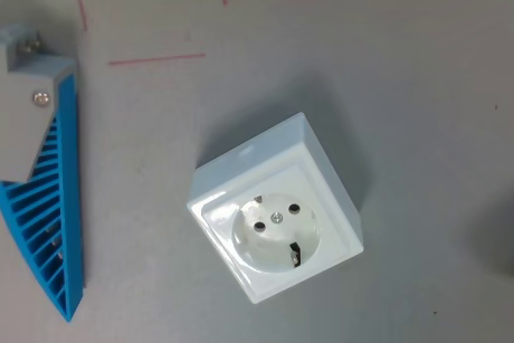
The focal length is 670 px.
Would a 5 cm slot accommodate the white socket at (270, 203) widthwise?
no
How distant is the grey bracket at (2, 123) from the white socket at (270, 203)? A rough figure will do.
roughly 12 cm
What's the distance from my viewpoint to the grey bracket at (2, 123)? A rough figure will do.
roughly 29 cm
